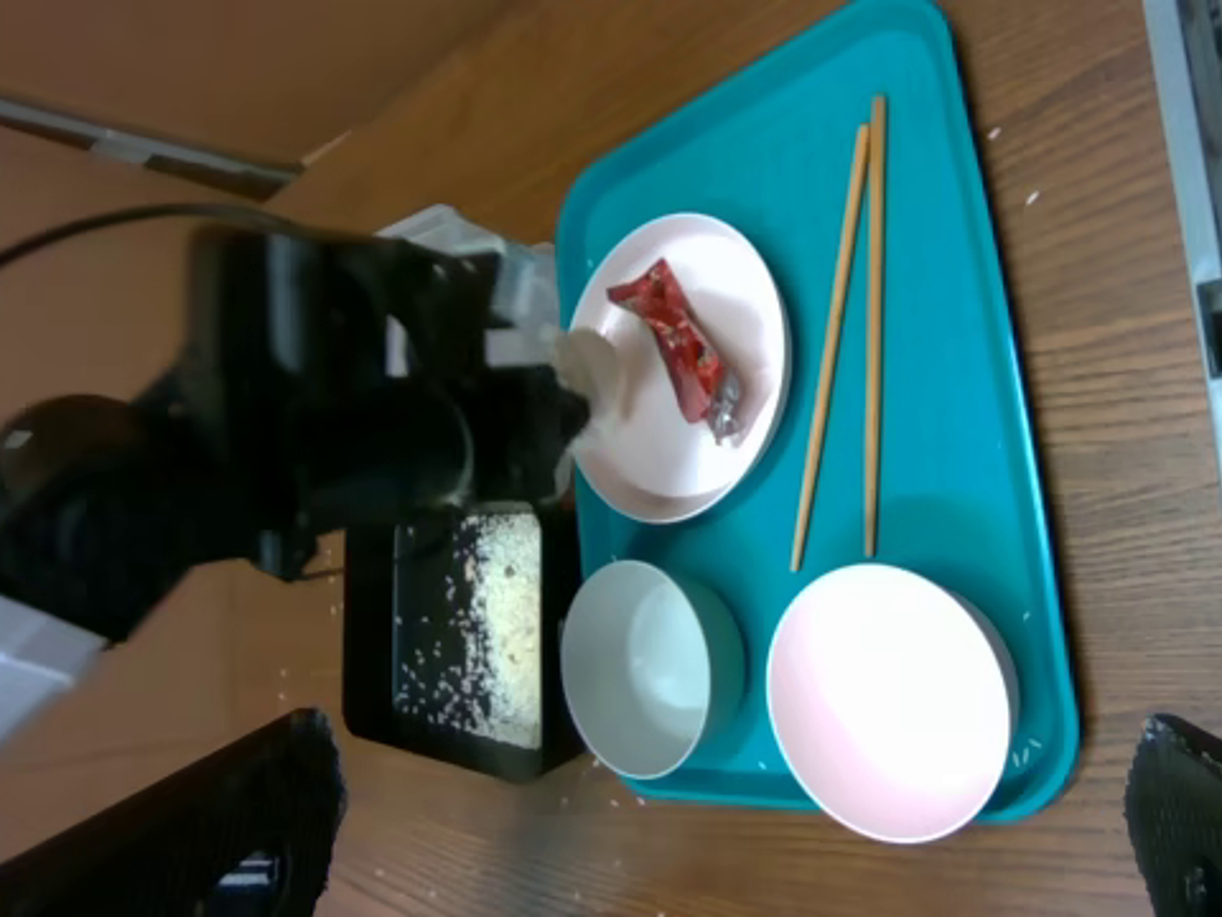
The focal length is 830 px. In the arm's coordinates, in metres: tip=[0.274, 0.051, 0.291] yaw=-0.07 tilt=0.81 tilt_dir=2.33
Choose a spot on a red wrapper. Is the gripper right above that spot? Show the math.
Red wrapper: at (701, 380)
Where the gripper would land: (1193, 592)
Offset right in the picture ≈ -0.234 m
Offset up in the picture ≈ 0.106 m
Picture right, in the arm's axes = (cos(yaw), sin(yaw)) = (cos(-0.07), sin(-0.07)) = (0.998, -0.070)
Picture up, in the arm's axes = (-sin(yaw), cos(yaw)) = (0.070, 0.998)
Move = offset right × picture right + offset up × picture up = -0.234 × (0.998, -0.070) + 0.106 × (0.070, 0.998) = (-0.226, 0.122) m
Goal = tip + move = (0.274, 0.051) + (-0.226, 0.122) = (0.048, 0.173) m
Length of the move = √((-0.226)² + 0.122²) = 0.257 m
Lined up (within 0.02 m)? 0.257 ≥ 0.02, so no
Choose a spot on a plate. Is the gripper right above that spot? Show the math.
Plate: at (663, 472)
Where the gripper would land: (1193, 592)
Offset right in the picture ≈ -0.289 m
Offset up in the picture ≈ 0.058 m
Picture right, in the arm's axes = (cos(yaw), sin(yaw)) = (cos(-0.07), sin(-0.07)) = (0.998, -0.070)
Picture up, in the arm's axes = (-sin(yaw), cos(yaw)) = (0.070, 0.998)
Move = offset right × picture right + offset up × picture up = -0.289 × (0.998, -0.070) + 0.058 × (0.070, 0.998) = (-0.284, 0.078) m
Goal = tip + move = (0.274, 0.051) + (-0.284, 0.078) = (-0.010, 0.129) m
Length of the move = √((-0.284)² + 0.078²) = 0.295 m
Lined up (within 0.02 m)? 0.295 ≥ 0.02, so no
